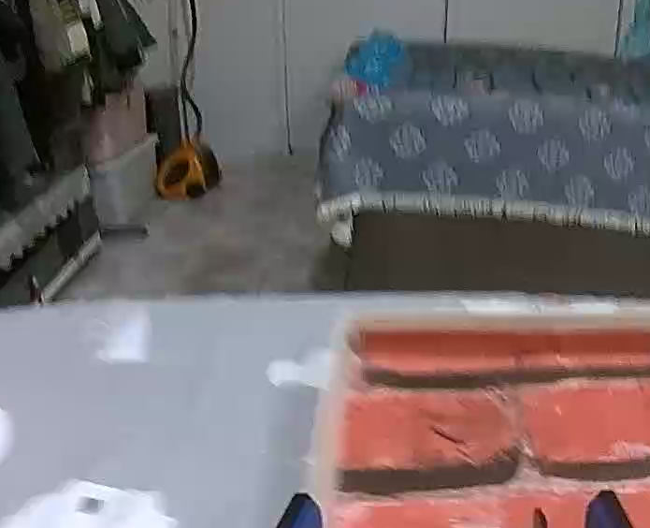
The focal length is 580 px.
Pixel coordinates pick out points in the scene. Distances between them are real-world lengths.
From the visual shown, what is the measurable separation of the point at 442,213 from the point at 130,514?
1.230 meters

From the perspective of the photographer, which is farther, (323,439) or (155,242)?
(155,242)

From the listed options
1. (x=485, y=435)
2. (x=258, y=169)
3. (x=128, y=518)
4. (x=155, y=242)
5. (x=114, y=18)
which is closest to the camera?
(x=128, y=518)

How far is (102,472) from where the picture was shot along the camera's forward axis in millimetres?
278

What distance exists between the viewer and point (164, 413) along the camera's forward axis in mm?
319

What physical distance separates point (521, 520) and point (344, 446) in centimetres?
9.8

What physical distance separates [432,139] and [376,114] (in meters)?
0.145

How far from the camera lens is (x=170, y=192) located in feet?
9.814

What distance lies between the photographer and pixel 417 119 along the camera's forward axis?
131.4 centimetres

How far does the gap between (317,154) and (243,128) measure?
1.557ft

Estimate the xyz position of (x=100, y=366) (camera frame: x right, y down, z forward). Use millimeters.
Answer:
(-154, 63, 364)

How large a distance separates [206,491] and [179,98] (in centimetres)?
298.1

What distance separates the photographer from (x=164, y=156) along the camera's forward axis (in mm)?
3074

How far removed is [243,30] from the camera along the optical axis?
10.317 ft

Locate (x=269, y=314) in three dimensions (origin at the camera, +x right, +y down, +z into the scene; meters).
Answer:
(-0.039, 0.034, 0.406)

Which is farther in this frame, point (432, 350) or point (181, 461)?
point (432, 350)

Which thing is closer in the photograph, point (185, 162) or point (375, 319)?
point (375, 319)

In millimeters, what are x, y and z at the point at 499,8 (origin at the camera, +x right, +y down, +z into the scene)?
(909, -1481, 2949)

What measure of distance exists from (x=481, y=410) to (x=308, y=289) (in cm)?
172.2

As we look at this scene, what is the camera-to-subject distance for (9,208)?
6.077 feet

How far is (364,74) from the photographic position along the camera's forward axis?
235.7cm

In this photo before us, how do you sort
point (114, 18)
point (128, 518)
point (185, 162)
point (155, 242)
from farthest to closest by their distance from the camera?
point (185, 162)
point (155, 242)
point (114, 18)
point (128, 518)

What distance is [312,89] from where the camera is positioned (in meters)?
3.255
